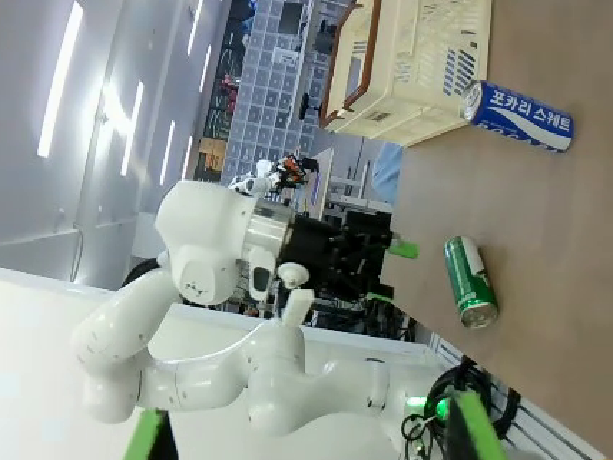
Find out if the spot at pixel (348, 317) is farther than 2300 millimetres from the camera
yes

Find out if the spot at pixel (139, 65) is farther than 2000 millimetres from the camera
yes

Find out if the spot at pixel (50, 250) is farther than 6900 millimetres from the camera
no

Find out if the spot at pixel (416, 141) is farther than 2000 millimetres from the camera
no

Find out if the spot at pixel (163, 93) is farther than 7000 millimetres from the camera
no

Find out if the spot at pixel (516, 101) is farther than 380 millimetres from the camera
yes

